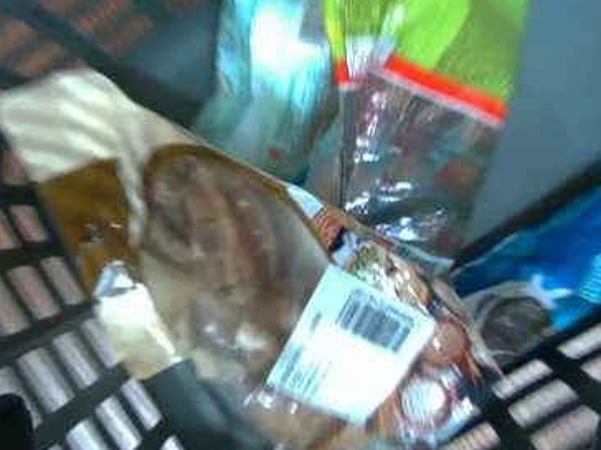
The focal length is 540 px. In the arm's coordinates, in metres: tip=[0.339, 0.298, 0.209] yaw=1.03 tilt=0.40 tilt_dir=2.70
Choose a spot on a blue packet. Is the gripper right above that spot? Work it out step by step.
Blue packet: at (572, 261)
Going straight down, the gripper lands at: (312, 319)
Gap right in the picture: about 0.112 m
Gap up in the picture: about 0.017 m
Picture right, in the arm's axes = (cos(yaw), sin(yaw)) = (cos(1.03), sin(1.03)) = (0.515, 0.857)
Picture up, in the arm's axes = (-sin(yaw), cos(yaw)) = (-0.857, 0.515)
Move = gap right * picture right + gap up * picture up = 0.112 * (0.515, 0.857) + 0.017 * (-0.857, 0.515) = (0.043, 0.105) m
Goal = tip + move = (0.339, 0.298) + (0.043, 0.105) = (0.382, 0.403) m
Length of the move = sqrt(0.043^2 + 0.105^2) = 0.113 m
Lined up (within 0.02 m)? 0.113 >= 0.02, so no
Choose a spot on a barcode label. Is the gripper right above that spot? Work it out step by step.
Barcode label: at (362, 333)
Going straight down, the gripper lands at: (312, 319)
Gap right in the picture: about 0.017 m
Gap up in the picture: about -0.006 m
Picture right, in the arm's axes = (cos(yaw), sin(yaw)) = (cos(1.03), sin(1.03)) = (0.515, 0.857)
Picture up, in the arm's axes = (-sin(yaw), cos(yaw)) = (-0.857, 0.515)
Move = gap right * picture right + gap up * picture up = 0.017 * (0.515, 0.857) + (-0.006) * (-0.857, 0.515) = (0.014, 0.011) m
Goal = tip + move = (0.339, 0.298) + (0.014, 0.011) = (0.353, 0.309) m
Length of the move = sqrt(0.014^2 + 0.011^2) = 0.018 m
Lined up (within 0.02 m)? 0.018 < 0.02, so yes
